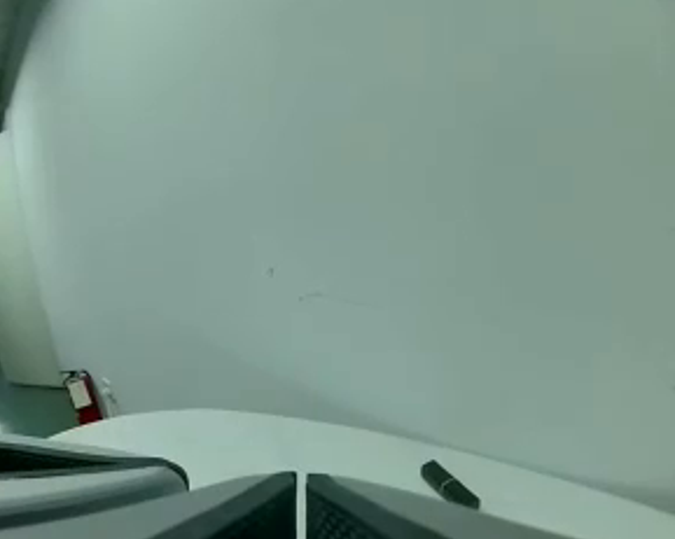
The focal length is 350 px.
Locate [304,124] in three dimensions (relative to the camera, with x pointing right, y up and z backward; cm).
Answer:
(-4.0, 18.8, -44.2)

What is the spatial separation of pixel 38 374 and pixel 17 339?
1.068 feet

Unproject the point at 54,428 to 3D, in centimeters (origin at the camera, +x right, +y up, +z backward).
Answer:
(-177.2, -96.9, -168.3)

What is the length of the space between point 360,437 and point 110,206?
888mm

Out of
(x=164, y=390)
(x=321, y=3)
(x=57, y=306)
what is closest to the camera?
(x=321, y=3)

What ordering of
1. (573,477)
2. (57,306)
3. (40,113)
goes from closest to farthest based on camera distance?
(573,477), (40,113), (57,306)

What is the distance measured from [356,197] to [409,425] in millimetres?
298

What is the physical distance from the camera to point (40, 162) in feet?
4.399

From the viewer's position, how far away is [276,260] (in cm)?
52.2

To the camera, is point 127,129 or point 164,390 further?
point 164,390

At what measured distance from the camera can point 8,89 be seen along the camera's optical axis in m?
1.820

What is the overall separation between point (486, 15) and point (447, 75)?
71mm

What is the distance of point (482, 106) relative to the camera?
1.041 ft

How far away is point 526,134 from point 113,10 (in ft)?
3.272

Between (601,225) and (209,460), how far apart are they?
0.516 m

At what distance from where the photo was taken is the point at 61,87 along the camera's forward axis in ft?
3.323

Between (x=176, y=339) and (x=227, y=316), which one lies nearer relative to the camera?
(x=227, y=316)

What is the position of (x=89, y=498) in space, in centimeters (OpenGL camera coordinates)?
(-6.9, -6.3, -7.3)

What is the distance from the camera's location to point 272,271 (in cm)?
53.3

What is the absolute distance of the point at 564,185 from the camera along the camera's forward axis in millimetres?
289

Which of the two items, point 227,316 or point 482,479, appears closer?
point 482,479

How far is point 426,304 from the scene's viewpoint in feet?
1.289

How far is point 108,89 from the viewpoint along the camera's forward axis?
0.773 metres
